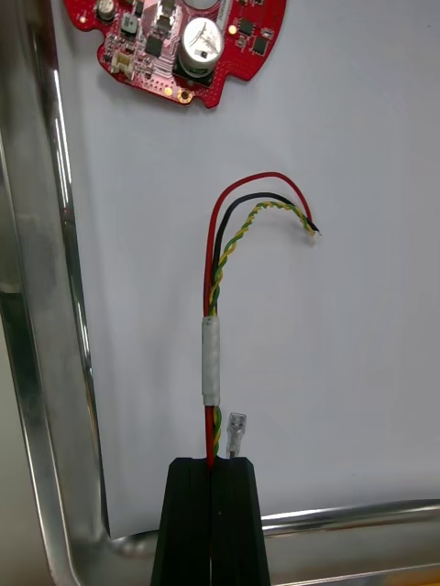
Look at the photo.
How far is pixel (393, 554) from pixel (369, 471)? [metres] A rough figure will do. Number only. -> 0.04
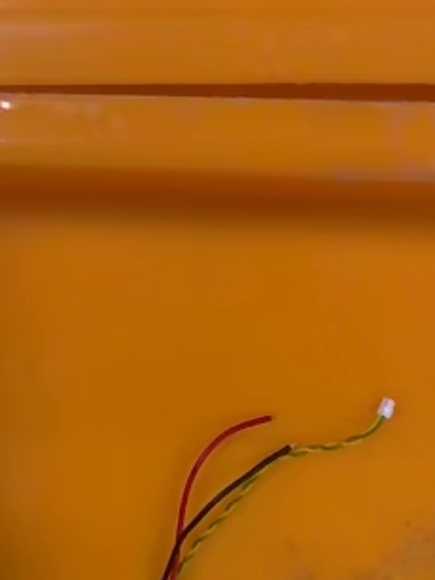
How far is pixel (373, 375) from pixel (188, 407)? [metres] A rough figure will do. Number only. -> 0.06
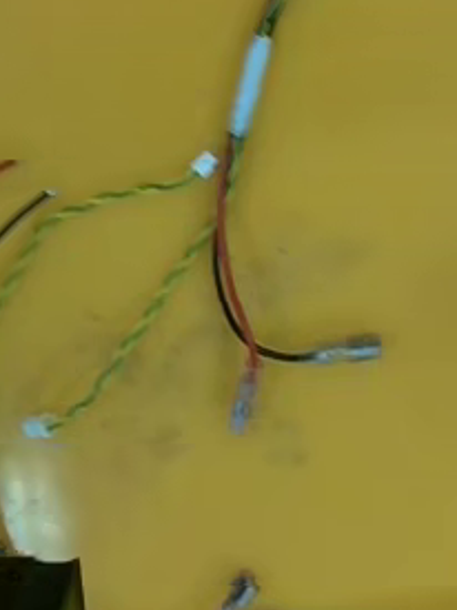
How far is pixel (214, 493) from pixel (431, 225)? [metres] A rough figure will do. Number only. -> 0.10
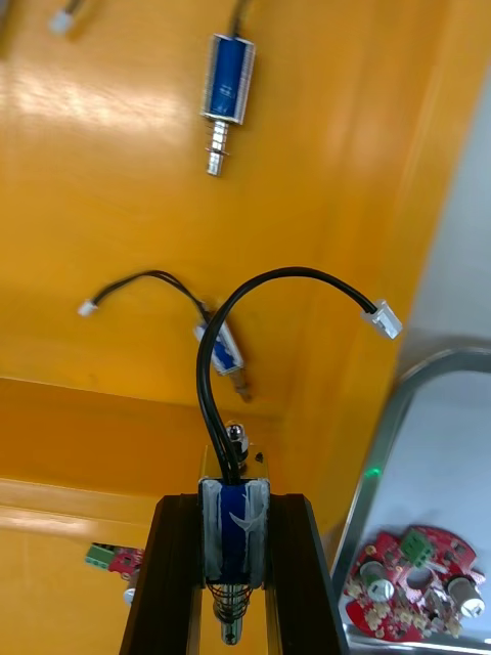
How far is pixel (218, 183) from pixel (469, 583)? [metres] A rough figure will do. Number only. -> 0.29
